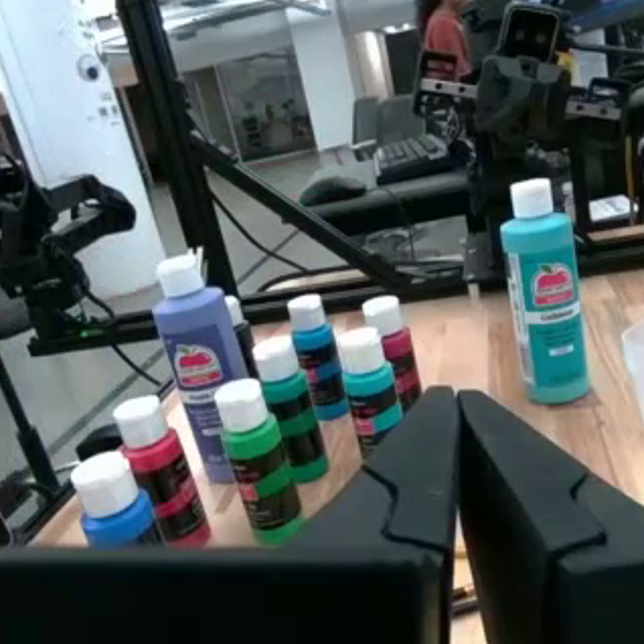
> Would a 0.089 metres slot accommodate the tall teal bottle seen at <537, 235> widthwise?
Yep
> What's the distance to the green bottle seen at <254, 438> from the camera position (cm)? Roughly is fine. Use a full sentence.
From where the picture was taken, the green bottle seen at <254, 438> is about 38 centimetres away.
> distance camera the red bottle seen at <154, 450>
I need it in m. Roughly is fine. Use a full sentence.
The depth of the red bottle seen at <154, 450> is 0.38 metres.
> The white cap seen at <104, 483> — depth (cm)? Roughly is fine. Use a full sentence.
The white cap seen at <104, 483> is at a depth of 32 centimetres.
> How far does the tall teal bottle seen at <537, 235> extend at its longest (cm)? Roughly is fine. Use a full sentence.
The estimated length of the tall teal bottle seen at <537, 235> is 16 centimetres.
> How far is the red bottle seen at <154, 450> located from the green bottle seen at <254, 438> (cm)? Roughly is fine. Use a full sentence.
Between the red bottle seen at <154, 450> and the green bottle seen at <254, 438>, the distance is 6 centimetres.
